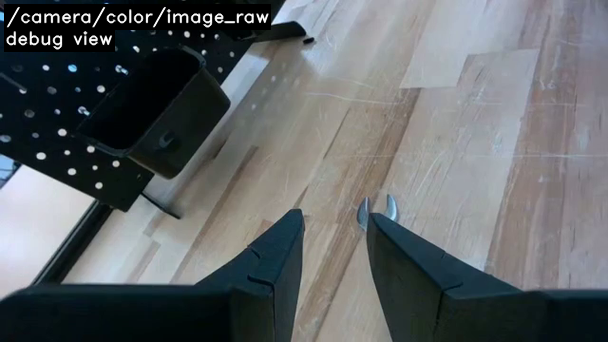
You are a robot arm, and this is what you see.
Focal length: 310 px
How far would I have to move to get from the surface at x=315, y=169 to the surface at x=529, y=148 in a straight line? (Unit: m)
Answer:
In the real scene, the surface at x=315, y=169 and the surface at x=529, y=148 are separated by 0.139m, point to point.
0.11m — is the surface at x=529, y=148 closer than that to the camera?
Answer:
no
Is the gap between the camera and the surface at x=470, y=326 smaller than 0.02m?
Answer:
no
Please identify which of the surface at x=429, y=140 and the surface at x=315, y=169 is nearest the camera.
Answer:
Between the surface at x=429, y=140 and the surface at x=315, y=169, the one more in the foreground is the surface at x=429, y=140.
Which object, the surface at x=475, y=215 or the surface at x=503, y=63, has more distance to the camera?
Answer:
In terms of distance to the camera, between the surface at x=475, y=215 and the surface at x=503, y=63 the larger belongs to the surface at x=503, y=63.
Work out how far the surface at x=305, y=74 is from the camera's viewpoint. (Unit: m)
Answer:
Along the camera's viewing axis, the surface at x=305, y=74 is 0.329m out.
